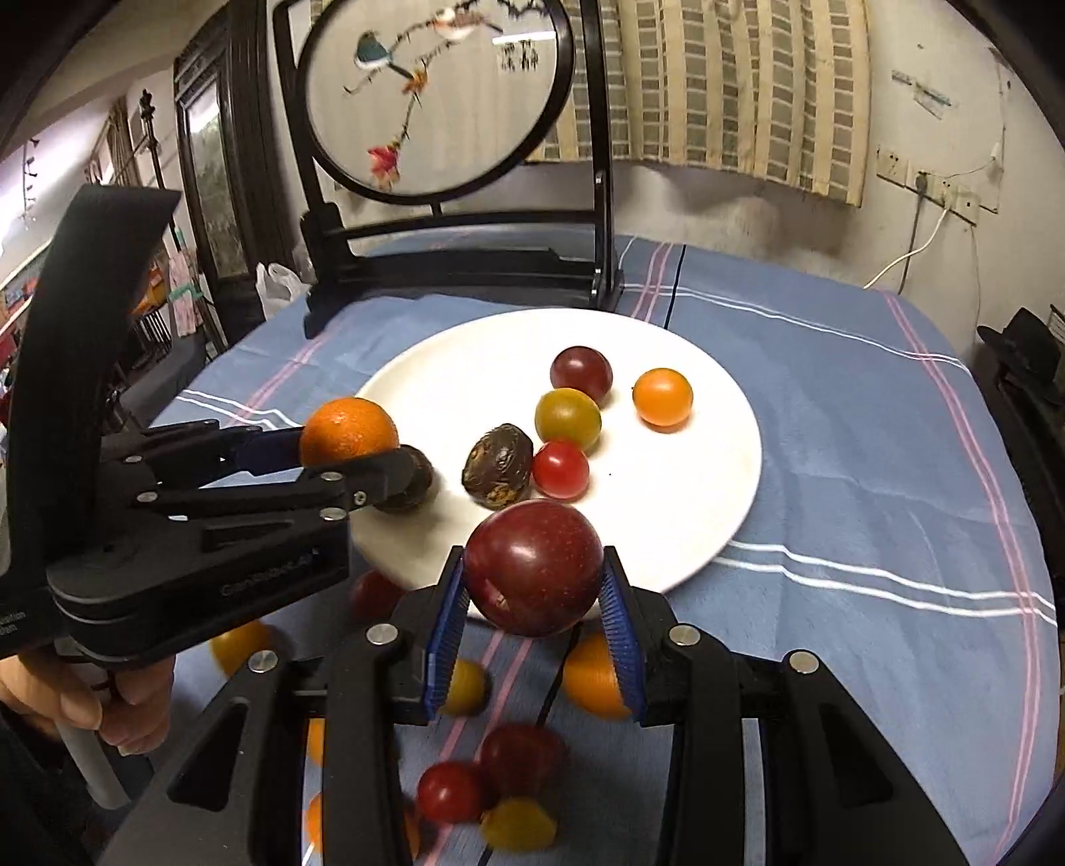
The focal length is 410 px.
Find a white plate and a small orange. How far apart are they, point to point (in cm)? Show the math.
White plate: at (667, 497), depth ~ 21.7 cm
Small orange: at (663, 395), depth ~ 23.6 cm
Offset across the image ~ 5.9 cm
Depth offset = 23.6 - 21.7 = 1.9 cm
Straight-line distance = sqrt(offset across the image**2 + depth offset**2) = sqrt(5.9**2 + 1.9**2) = 6.2 cm
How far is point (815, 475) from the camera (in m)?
0.219
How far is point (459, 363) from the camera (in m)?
0.311
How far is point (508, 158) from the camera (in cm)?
29.8
